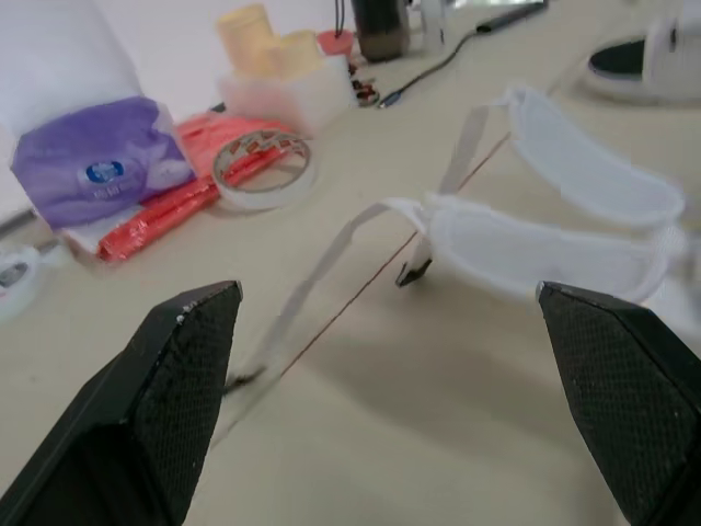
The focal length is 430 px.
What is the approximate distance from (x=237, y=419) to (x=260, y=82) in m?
0.375

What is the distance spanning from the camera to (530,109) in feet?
0.580

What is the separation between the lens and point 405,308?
22.6 centimetres

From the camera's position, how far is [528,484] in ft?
0.476

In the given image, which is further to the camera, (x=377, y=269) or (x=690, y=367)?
(x=377, y=269)

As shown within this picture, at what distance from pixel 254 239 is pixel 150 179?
11.7 cm

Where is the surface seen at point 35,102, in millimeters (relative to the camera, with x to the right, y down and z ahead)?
(-267, -137, 361)

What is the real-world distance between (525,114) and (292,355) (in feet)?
0.518

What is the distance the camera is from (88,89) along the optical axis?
36.9 centimetres

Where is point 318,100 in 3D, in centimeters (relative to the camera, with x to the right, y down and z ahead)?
(-3.4, -17.2, 45.1)

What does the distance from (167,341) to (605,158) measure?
7.25 inches

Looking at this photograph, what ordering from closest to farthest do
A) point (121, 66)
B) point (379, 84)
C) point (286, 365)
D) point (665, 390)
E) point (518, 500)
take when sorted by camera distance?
point (665, 390) → point (518, 500) → point (286, 365) → point (121, 66) → point (379, 84)

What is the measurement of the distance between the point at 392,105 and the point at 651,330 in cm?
41.5

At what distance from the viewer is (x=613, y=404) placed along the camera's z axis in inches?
2.84

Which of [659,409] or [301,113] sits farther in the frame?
[301,113]

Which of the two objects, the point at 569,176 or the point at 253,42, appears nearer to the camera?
the point at 569,176

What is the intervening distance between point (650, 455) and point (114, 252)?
1.252ft

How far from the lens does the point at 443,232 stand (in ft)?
0.512

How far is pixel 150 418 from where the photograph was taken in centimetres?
6.0

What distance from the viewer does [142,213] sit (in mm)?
363

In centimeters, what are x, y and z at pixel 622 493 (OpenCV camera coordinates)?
(4.5, 3.8, 7.0)

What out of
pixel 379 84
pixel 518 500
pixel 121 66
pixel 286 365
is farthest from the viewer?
pixel 379 84

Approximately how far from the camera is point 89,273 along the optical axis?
0.369 m
